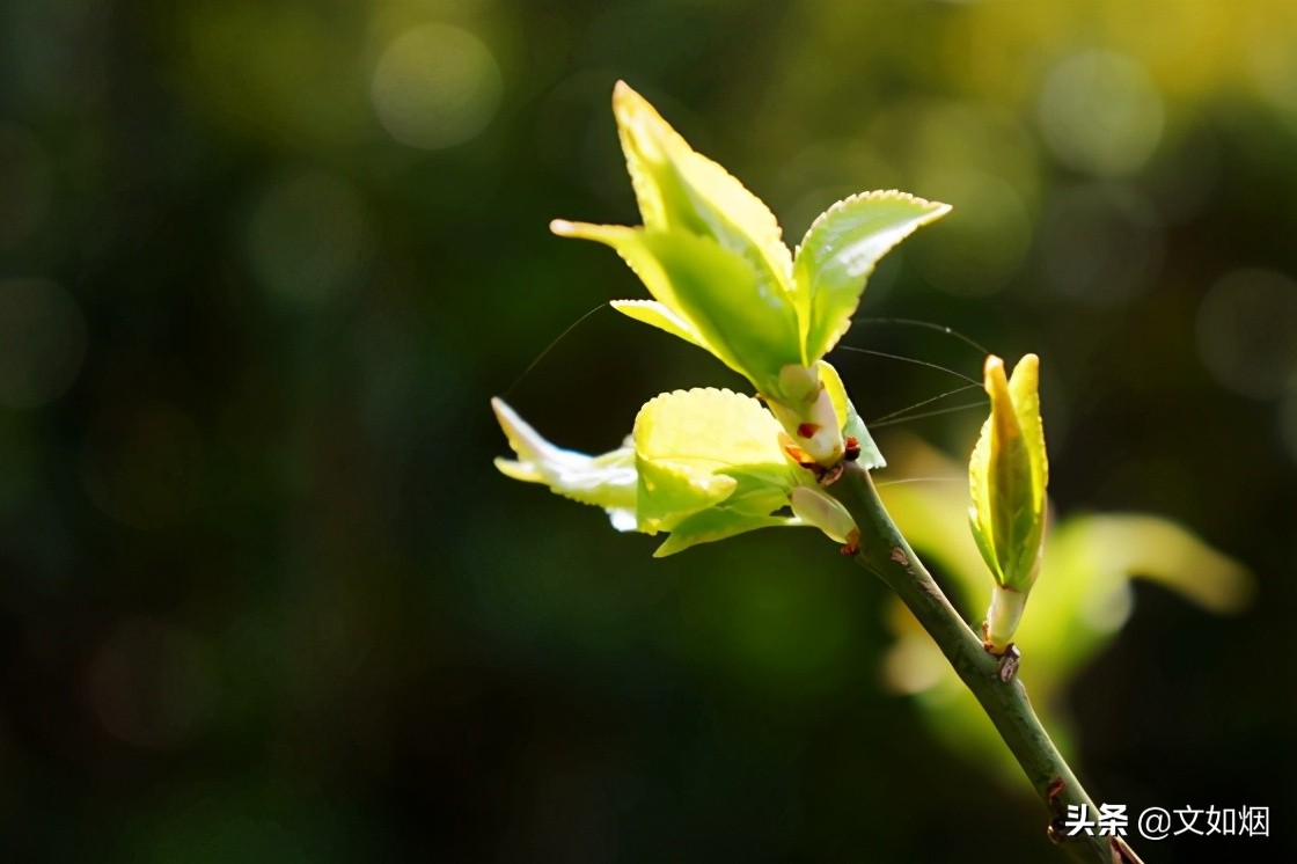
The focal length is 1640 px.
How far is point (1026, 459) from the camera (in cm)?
11.9
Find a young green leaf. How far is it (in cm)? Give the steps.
Position in the image: (1011, 492)
Edges: (1003, 648), (1024, 357)
Apparent size = sqrt((1024 - 1003)^2 + (648 - 357)^2) = 292 px
True size ≈ 2.2 cm
Distance from the camera = focal length * true size / apparent size = 1640 * 2.2 / 292 = 12.4 cm
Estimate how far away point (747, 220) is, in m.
0.125
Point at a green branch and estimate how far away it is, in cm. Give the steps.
Position in the image: (971, 665)
Edges: (842, 474), (1111, 863)
Apparent size = sqrt((1111 - 842)^2 + (863 - 474)^2) = 473 px
True size ≈ 3.4 cm
Distance from the camera = focal length * true size / apparent size = 1640 * 3.4 / 473 = 11.8 cm
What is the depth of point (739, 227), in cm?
12.4
